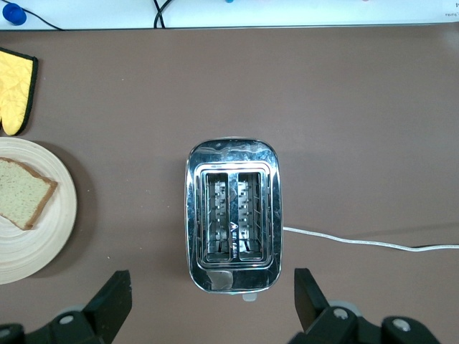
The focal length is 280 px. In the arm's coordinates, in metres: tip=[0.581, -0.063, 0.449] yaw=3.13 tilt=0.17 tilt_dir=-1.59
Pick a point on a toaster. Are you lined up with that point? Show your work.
Toaster: pixel (234, 214)
Spot straight below the gripper: (223, 216)
Offset right in the picture ≈ 0.018 m
Offset up in the picture ≈ 0.008 m
Picture right, in the arm's axes = (cos(yaw), sin(yaw)) = (cos(3.13), sin(3.13)) = (-1.000, 0.012)
Picture up, in the arm's axes = (-sin(yaw), cos(yaw)) = (-0.012, -1.000)
Move = offset right × picture right + offset up × picture up = 0.018 × (-1.000, 0.012) + 0.008 × (-0.012, -1.000) = (-0.018, -0.008) m
Target = tip + move = (0.581, -0.063) + (-0.018, -0.008) = (0.563, -0.071) m
Distance to move = √((-0.018)² + (-0.008)²) = 0.01970 m
Lined up (within 0.02 m)? 0.01970 < 0.02, so yes
